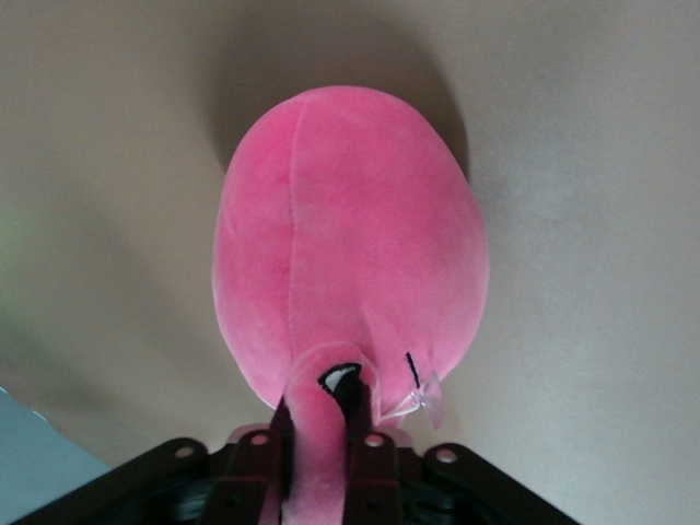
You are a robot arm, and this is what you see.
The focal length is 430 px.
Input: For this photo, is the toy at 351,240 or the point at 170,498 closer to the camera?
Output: point at 170,498
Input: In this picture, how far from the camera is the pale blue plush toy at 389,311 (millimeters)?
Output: pale blue plush toy not visible
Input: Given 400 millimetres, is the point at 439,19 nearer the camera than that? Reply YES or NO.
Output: YES
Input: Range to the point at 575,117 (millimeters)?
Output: 205
